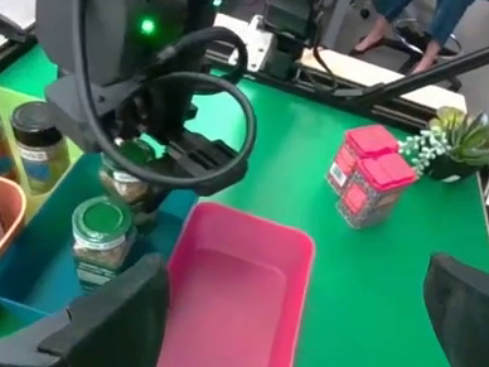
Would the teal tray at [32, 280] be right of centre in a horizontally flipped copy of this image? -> yes
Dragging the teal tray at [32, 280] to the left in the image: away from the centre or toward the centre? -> away from the centre
